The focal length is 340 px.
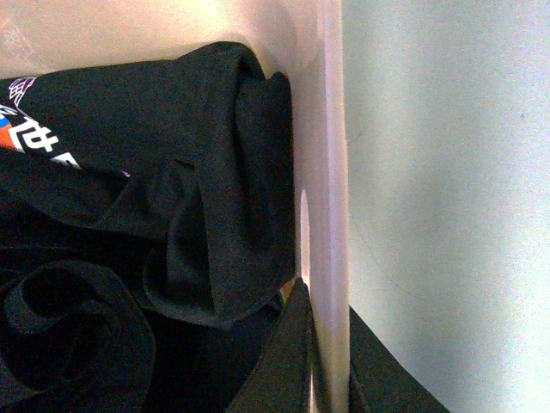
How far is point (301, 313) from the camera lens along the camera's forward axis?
0.267 ft

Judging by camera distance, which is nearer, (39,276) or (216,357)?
(39,276)

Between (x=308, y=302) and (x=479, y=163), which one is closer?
(x=308, y=302)

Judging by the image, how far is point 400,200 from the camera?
0.25 meters

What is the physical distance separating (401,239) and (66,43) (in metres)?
0.24

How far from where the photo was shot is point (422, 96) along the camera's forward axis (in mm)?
240

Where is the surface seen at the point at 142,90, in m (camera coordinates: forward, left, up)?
(0.165, 0.064, 0.058)

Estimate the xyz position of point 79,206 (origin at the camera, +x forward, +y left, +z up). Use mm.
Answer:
(199, 115, 3)

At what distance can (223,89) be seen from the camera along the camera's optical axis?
13.4 cm

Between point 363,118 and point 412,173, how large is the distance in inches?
2.12

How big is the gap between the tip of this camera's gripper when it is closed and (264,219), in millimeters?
42

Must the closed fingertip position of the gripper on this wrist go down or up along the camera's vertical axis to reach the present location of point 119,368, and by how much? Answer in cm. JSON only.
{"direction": "down", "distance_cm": 6.7}

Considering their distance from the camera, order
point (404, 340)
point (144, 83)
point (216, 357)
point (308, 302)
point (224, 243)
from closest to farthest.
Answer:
1. point (308, 302)
2. point (224, 243)
3. point (144, 83)
4. point (216, 357)
5. point (404, 340)

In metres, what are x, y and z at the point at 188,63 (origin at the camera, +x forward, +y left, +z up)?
(0.154, 0.039, 0.067)

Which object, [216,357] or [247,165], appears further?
[216,357]

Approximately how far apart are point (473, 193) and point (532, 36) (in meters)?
0.11

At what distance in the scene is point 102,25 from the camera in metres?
0.15

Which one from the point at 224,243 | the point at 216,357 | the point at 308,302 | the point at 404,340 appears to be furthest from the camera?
the point at 404,340

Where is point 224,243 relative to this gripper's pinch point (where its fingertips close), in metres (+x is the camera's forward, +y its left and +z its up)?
(0.029, 0.027, 0.010)

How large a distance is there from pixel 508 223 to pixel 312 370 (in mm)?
238

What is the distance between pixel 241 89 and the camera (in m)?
0.14

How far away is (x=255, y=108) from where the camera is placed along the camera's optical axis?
0.13 meters

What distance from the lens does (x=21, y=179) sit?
0.649 ft

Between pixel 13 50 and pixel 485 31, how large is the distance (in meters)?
0.28

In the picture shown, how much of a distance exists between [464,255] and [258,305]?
0.19 m

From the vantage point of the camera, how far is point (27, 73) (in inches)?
7.37

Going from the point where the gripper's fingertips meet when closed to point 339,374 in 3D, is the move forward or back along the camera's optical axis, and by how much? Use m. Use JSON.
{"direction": "back", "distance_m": 0.030}
